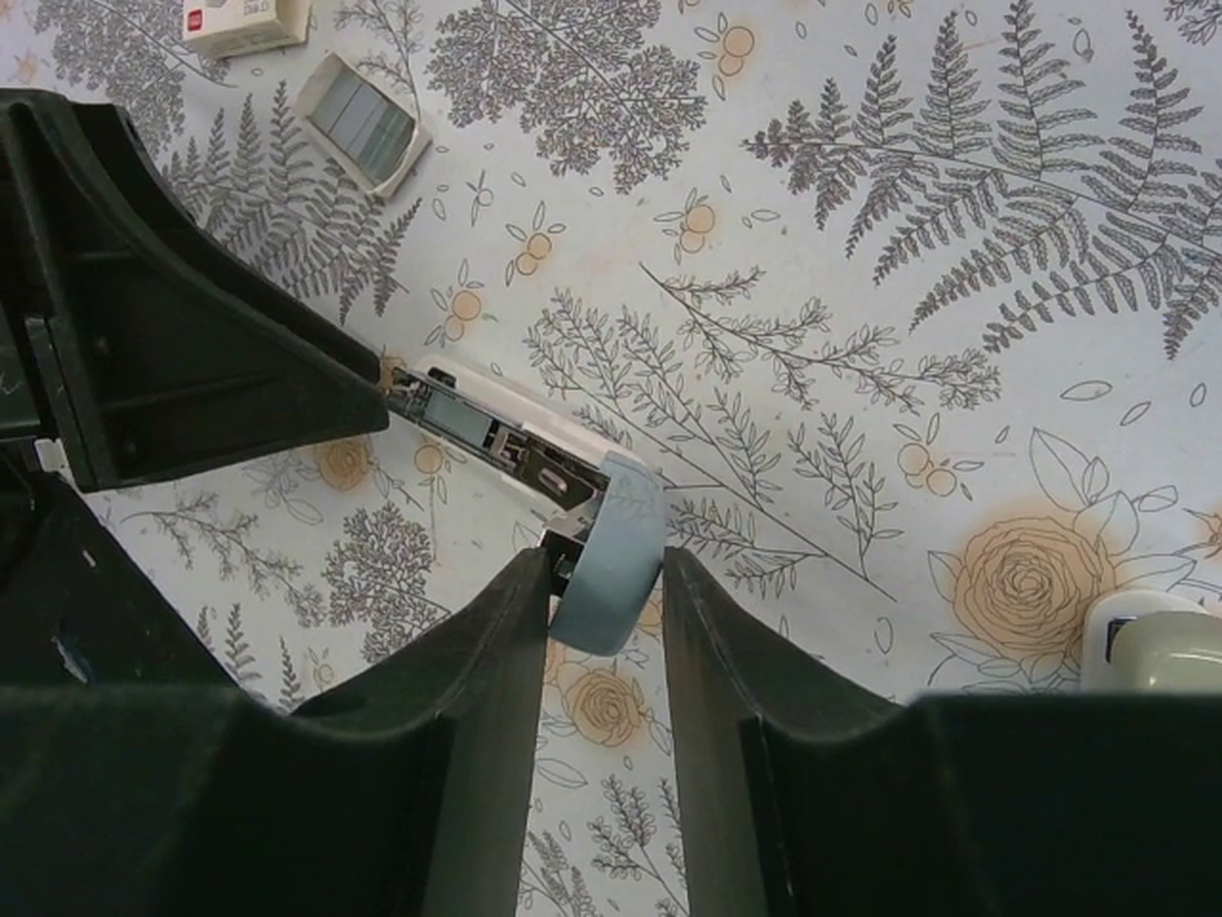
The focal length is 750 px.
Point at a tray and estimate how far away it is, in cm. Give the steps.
Position in the image: (361, 121)
Opposite edges: (334, 156), (383, 93)
Size in pixels = sqrt((383 - 334)**2 + (156 - 93)**2) = 80 px
True size ~ 3.3 cm
Depth = focal length * true size / size in pixels = 750 * 3.3 / 80 = 30.9 cm
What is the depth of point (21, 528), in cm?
38.6
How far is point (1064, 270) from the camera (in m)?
0.21
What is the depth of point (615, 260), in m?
0.26
